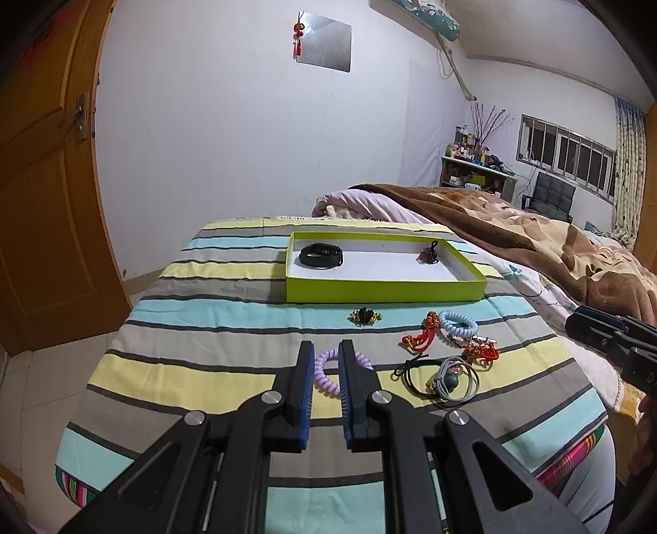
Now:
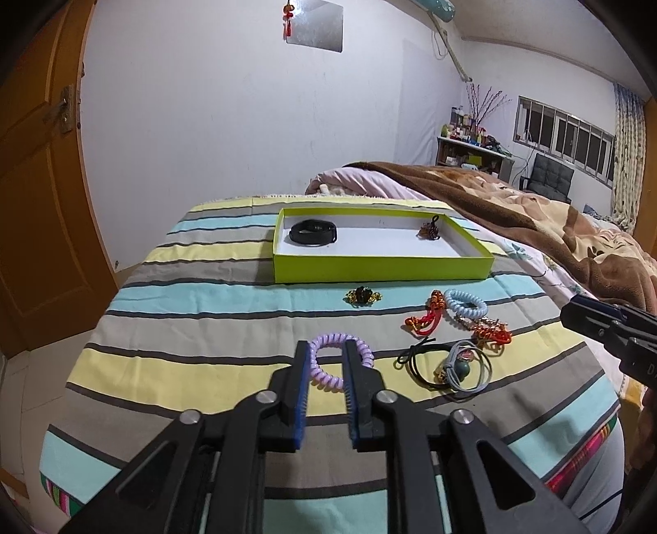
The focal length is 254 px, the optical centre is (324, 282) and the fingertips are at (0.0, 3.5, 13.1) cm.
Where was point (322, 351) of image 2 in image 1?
[328, 363]
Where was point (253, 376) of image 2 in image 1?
[267, 383]
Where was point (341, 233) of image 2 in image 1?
[347, 256]
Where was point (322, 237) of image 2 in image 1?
[330, 260]
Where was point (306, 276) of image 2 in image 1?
[314, 297]
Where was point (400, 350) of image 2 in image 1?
[396, 364]
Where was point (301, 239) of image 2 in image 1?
[310, 262]
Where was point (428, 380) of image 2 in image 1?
[420, 390]
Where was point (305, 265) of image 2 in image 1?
[314, 287]
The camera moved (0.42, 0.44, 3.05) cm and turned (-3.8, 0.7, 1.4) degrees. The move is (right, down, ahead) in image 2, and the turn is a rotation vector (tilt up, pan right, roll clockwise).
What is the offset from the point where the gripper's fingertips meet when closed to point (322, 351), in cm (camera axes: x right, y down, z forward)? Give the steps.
In image 1: (328, 363)
Lens distortion: small
With the camera's turn undone = (328, 363) rotated by (3.8, -0.7, -1.4) degrees = (327, 345)
Shift in y = 345 - 351 = -6 px, too small to triangulate
Depth ~ 19.9 cm
Right of the camera = (x - centre x) * depth / focal length = (322 - 324) * 19.9 / 254 = -0.2 cm
Down from the camera = (y - centre y) * depth / focal length = (351 - 282) * 19.9 / 254 = 5.4 cm
Offset = (right, down, depth) - fingertips = (-0.2, 5.4, 19.9) - (0.0, 3.5, 13.1) = (-0.2, 1.9, 6.8) cm
Between the fingers? no
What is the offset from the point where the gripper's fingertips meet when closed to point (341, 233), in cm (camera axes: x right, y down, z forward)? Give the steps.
In image 1: (347, 256)
Lens distortion: small
With the camera's turn undone = (347, 256) rotated by (3.8, -0.7, -1.4) degrees = (343, 238)
Shift in y = 238 - 233 = 5 px, too small to triangulate
Depth ~ 37.3 cm
Right of the camera ~ 2.5 cm
Down from the camera ~ -7.4 cm
Offset = (right, down, depth) - fingertips = (2.5, -7.4, 37.3) - (0.0, 3.5, 13.1) = (2.5, -10.9, 24.2) cm
Between the fingers? no
